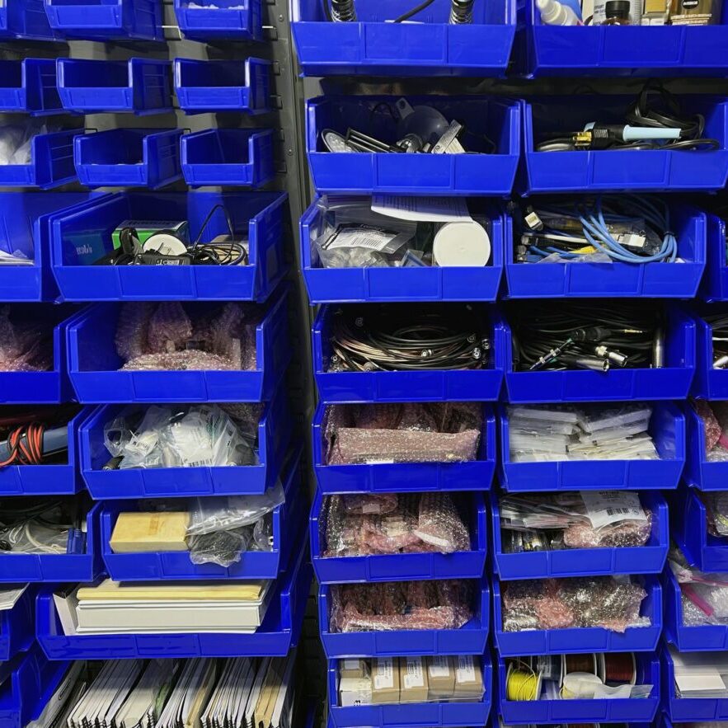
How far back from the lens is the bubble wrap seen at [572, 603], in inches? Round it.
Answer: Roughly 69in.
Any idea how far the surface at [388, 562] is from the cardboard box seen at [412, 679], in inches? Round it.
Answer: Roughly 9in.
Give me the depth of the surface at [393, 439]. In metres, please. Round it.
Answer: Roughly 1.63m.
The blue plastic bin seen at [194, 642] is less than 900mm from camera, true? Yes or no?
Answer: No.
